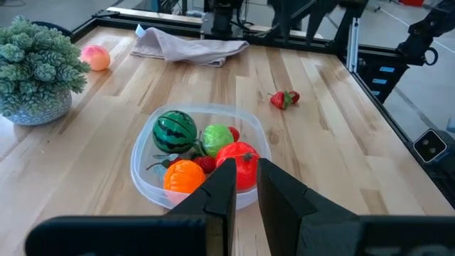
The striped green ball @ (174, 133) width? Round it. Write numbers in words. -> Six centimetres
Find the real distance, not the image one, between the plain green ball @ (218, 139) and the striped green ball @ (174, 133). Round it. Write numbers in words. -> Six centimetres
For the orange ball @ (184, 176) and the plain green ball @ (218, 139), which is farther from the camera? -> The plain green ball
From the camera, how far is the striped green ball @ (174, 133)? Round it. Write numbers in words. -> Thirty-one centimetres
